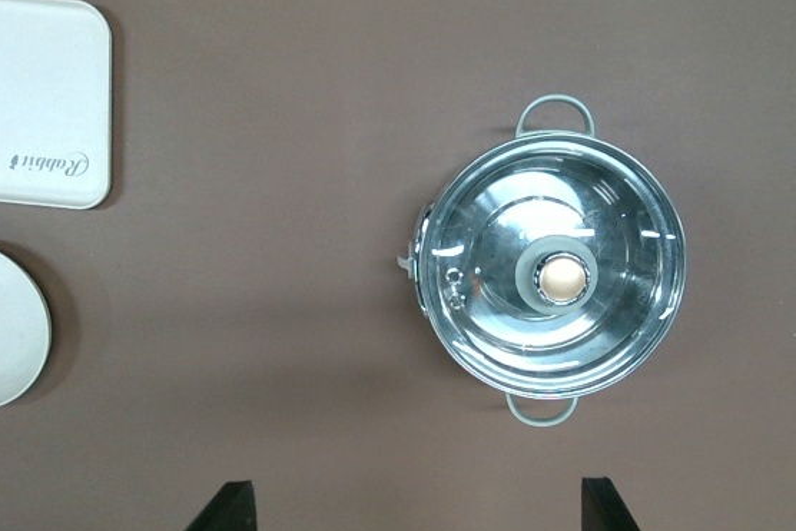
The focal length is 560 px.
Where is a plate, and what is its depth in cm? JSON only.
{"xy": [20, 309], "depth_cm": 63.8}
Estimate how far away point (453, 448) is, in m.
0.662
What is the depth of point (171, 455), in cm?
66.6
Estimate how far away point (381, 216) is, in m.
0.623
